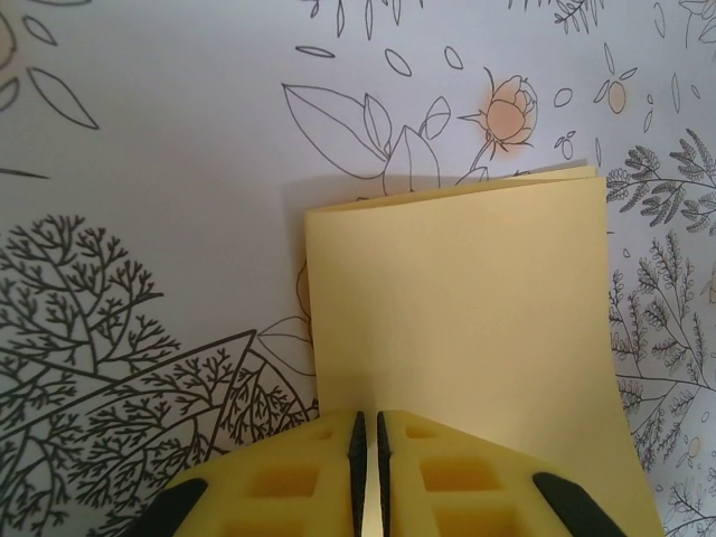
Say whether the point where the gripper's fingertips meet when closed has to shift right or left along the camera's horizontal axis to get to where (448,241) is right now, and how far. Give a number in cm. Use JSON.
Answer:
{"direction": "right", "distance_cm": 1.8}

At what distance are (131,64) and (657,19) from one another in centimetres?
15.5

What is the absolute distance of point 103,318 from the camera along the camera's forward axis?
0.226 ft

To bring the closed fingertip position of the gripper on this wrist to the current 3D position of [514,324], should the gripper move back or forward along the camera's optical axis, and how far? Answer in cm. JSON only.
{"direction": "forward", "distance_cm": 1.7}

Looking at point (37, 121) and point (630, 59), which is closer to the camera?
point (37, 121)

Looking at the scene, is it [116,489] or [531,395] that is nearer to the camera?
[116,489]

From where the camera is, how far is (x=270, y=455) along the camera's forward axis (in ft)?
0.232

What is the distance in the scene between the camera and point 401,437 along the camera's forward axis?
0.247 ft

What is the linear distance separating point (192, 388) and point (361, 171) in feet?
0.172

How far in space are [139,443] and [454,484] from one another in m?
0.053

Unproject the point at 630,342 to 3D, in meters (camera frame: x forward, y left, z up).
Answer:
(0.147, -0.092, -0.025)

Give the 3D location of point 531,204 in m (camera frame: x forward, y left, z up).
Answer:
(0.111, -0.044, 0.017)

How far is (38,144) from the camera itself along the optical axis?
0.063 metres

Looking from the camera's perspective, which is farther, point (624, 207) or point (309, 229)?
point (624, 207)

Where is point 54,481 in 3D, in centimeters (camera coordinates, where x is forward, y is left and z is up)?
(6.8, 4.8, -3.3)

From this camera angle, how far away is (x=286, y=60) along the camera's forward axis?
0.262 ft

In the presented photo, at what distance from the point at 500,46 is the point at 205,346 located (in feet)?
0.315

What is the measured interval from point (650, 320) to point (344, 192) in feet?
0.421

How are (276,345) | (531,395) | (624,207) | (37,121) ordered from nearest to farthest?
(37,121)
(276,345)
(531,395)
(624,207)

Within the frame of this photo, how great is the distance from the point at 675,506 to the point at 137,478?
204 millimetres

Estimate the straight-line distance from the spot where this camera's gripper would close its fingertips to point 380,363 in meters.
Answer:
0.014

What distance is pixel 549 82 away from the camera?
115mm

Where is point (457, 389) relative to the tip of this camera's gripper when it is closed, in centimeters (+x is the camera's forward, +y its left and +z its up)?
(1.0, -2.1, 0.6)

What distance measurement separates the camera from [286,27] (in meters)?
0.079

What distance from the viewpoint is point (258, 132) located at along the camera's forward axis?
0.257 feet

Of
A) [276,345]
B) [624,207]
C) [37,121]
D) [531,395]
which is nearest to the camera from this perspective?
[37,121]

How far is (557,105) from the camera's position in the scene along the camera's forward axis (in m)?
0.118
